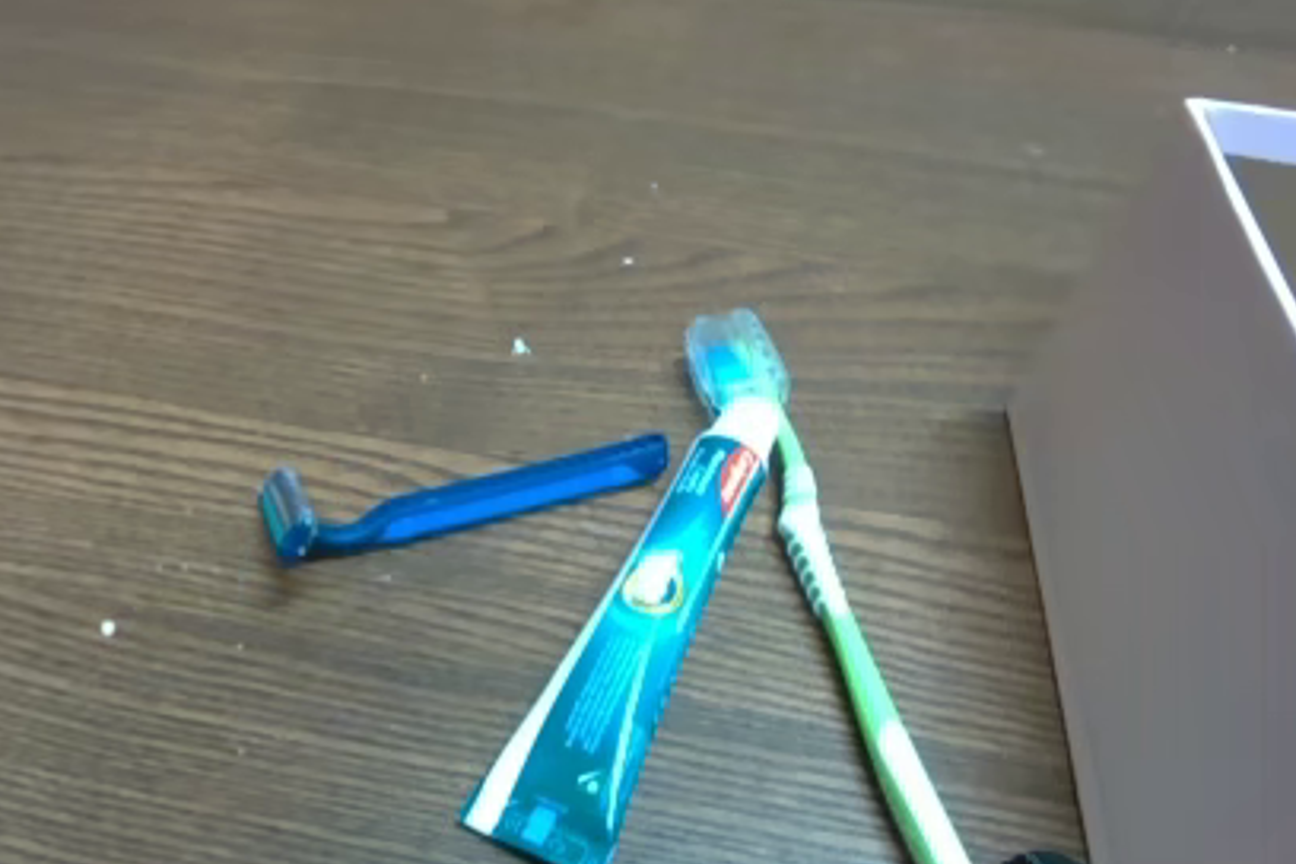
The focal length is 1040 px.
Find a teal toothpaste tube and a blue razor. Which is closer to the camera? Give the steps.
Teal toothpaste tube: pixel (544, 805), depth ≈ 22.4 cm
Blue razor: pixel (468, 503), depth ≈ 28.1 cm
Compare the depths: 22.4 < 28.1
Closer: teal toothpaste tube
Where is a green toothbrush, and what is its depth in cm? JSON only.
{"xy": [735, 360], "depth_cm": 31.1}
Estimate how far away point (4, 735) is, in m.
0.236
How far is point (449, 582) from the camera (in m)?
0.271
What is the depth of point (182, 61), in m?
0.448
